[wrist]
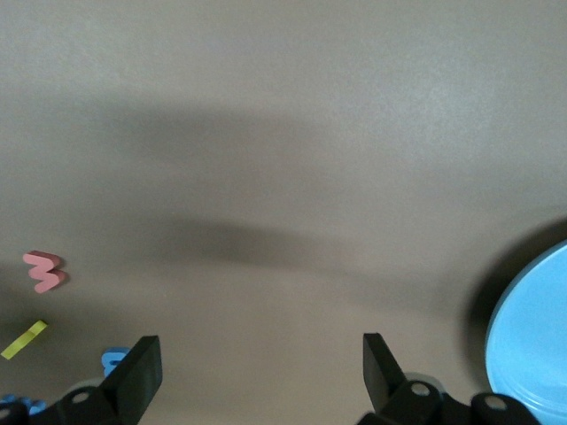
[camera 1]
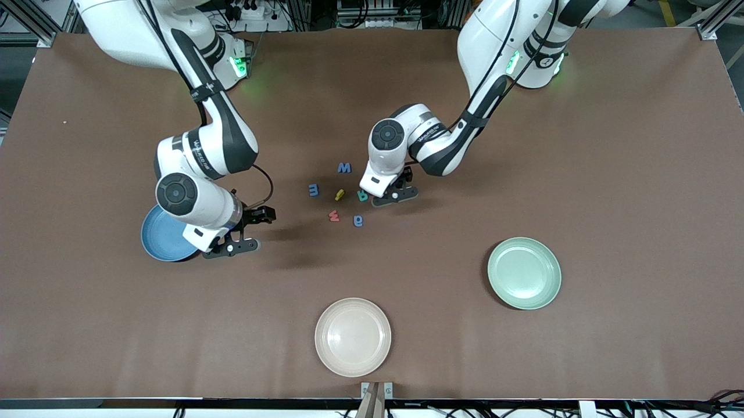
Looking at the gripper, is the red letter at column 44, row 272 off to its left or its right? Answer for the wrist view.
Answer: Left, that's it.
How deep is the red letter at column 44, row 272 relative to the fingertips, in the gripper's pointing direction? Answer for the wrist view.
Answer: 11.9 centimetres from the fingertips.
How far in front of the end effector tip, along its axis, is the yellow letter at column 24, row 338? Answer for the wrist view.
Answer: Roughly 12.3 centimetres.
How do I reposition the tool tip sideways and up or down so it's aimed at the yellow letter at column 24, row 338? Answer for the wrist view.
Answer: Slide 21.2 centimetres left and 6.2 centimetres down.
